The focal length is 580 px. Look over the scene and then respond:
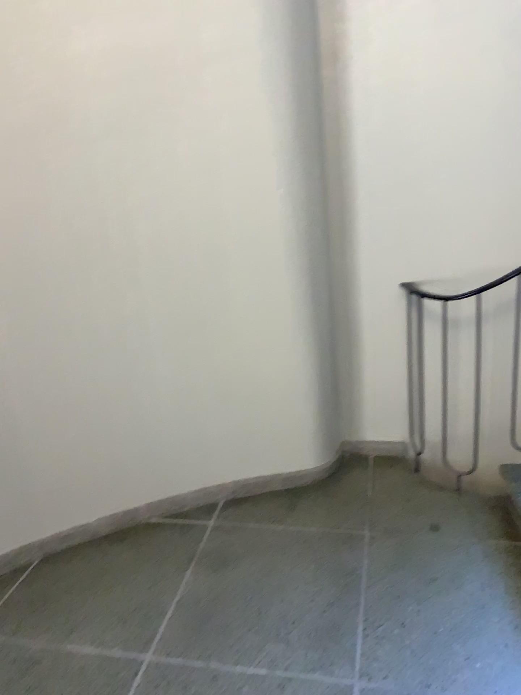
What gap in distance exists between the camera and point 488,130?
2.47m

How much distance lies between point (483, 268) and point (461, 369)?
49 cm

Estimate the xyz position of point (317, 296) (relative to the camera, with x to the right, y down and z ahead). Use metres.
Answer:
(0.27, -0.20, 2.69)

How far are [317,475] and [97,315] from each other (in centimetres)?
132

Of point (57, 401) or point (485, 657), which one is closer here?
point (485, 657)

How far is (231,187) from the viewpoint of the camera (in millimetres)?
2367

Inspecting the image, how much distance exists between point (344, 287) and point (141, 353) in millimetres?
1027

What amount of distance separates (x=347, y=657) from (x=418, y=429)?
4.39 feet

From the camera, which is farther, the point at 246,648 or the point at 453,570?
the point at 453,570

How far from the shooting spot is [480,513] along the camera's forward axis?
250 cm

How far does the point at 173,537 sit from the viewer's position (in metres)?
2.50

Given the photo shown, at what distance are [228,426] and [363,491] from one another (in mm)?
712

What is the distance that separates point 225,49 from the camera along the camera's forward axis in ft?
7.29

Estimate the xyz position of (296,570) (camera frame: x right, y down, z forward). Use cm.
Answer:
(14, 89, 223)

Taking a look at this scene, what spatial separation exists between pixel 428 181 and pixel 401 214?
0.59 ft

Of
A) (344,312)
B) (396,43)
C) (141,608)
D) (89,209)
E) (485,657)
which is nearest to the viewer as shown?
(485,657)

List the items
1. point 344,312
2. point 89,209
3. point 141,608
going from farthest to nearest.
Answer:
point 344,312
point 89,209
point 141,608

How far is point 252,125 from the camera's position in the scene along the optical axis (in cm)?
232

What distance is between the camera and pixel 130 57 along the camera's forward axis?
2150mm

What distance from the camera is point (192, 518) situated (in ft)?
8.62

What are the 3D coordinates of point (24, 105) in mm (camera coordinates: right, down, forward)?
(-839, -836, 2066)

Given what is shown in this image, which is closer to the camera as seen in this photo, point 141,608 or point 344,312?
point 141,608

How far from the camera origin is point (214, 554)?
2.37 m
